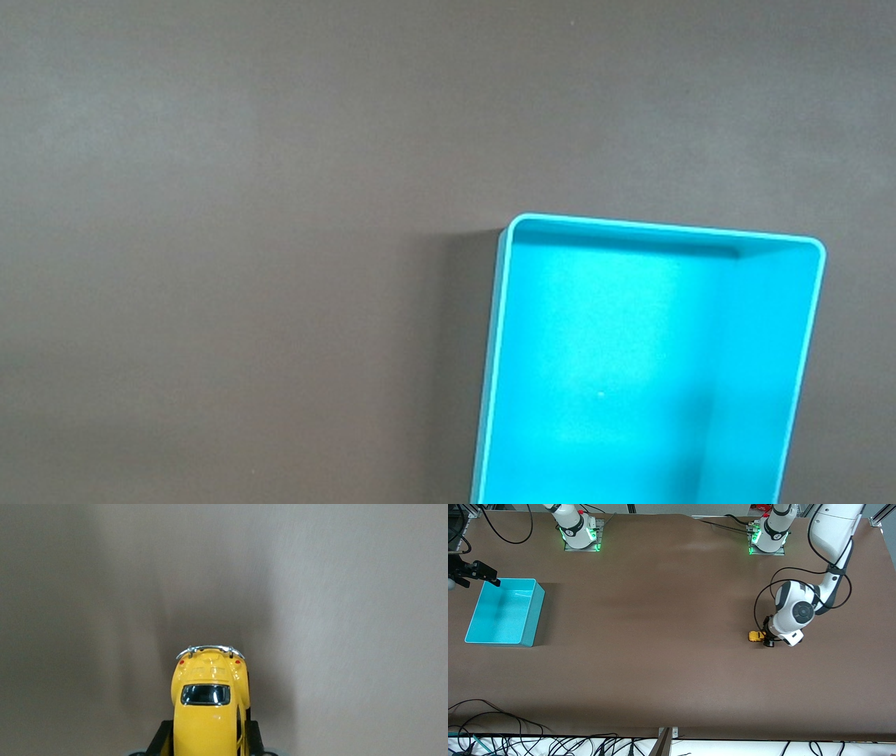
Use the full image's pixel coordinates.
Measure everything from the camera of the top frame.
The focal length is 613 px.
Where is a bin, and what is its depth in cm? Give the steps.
Position in the image: (659, 234)
Endpoints: (482, 404), (791, 435)
Size in the image = √((791 − 482)² + (435 − 404)²) = 311 px
Actual size ≈ 24.5 cm
Distance = focal length × actual size / size in the image = 613 × 24.5 / 311 = 48.3 cm
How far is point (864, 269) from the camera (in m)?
0.553
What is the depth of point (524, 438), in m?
0.586
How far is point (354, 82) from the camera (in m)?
0.531
